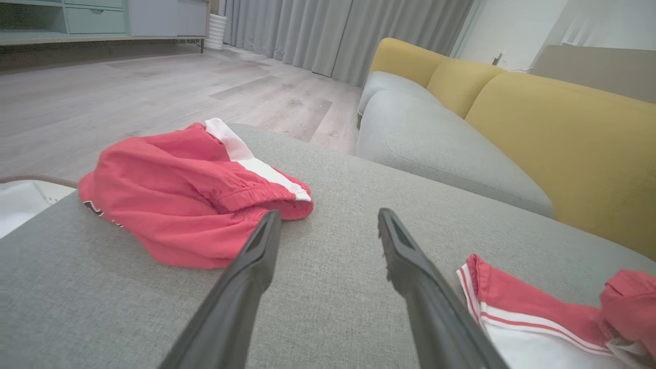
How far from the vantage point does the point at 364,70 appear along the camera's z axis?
352.2 cm

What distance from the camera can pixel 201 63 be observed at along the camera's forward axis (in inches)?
88.05

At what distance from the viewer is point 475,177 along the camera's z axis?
687 millimetres

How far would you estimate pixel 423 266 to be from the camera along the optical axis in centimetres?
7.3

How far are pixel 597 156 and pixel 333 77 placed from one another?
11.224 feet

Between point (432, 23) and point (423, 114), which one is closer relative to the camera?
point (423, 114)

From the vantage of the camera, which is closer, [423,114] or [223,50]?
[423,114]

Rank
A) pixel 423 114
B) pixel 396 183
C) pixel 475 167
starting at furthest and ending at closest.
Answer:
pixel 423 114
pixel 475 167
pixel 396 183

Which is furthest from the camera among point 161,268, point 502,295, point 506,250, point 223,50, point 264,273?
point 223,50

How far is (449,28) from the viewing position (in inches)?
123.94

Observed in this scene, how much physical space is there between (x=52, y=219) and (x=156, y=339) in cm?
17.1

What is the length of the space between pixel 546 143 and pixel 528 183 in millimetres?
266

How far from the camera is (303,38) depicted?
3398 mm

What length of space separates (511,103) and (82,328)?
5.053 ft

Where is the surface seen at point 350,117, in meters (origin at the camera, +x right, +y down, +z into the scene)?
(0.196, -0.662, 2.127)

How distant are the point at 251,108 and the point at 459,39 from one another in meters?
2.950

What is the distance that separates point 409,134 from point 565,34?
1571mm

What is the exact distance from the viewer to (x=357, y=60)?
11.407ft

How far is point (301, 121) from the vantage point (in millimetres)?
1694

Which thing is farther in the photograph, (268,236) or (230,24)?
(230,24)

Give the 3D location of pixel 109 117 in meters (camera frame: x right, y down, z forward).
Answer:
(-0.965, -0.344, 1.068)

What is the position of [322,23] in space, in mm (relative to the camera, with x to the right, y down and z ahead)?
(-69, -2296, 3286)

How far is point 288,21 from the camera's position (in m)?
3.327
